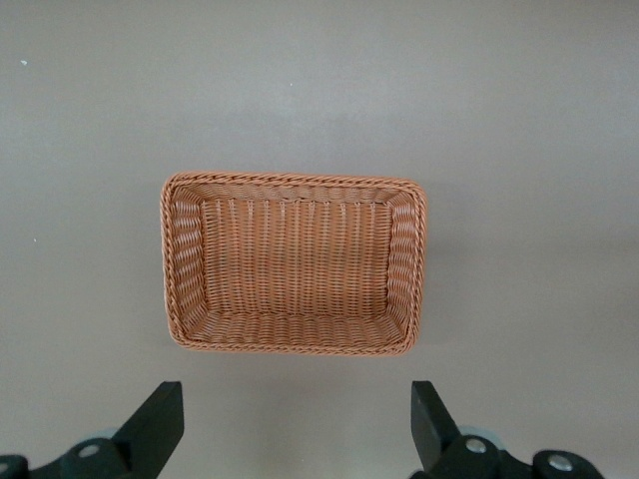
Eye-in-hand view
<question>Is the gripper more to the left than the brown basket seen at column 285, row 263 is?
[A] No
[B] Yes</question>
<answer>A</answer>
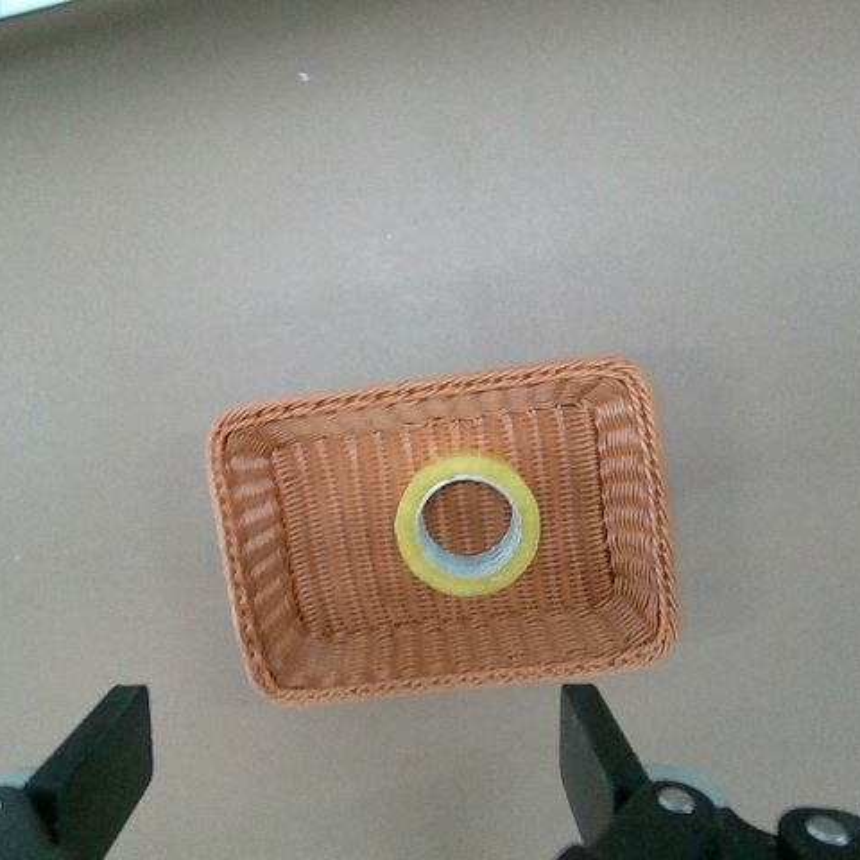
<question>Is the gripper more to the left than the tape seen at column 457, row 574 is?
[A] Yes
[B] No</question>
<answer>A</answer>
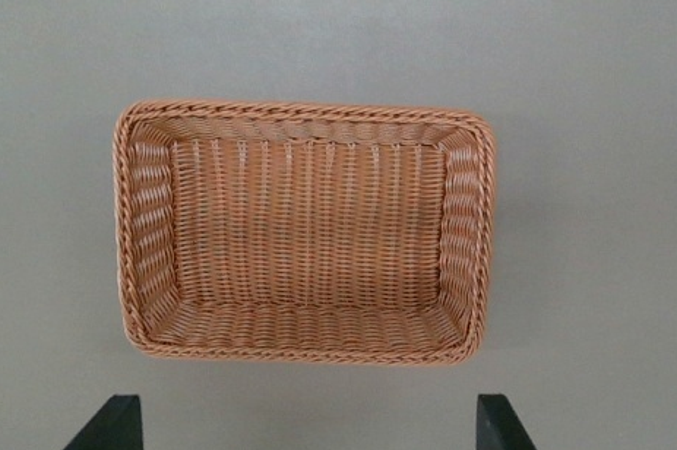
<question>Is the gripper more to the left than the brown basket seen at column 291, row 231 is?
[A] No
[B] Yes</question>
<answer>A</answer>
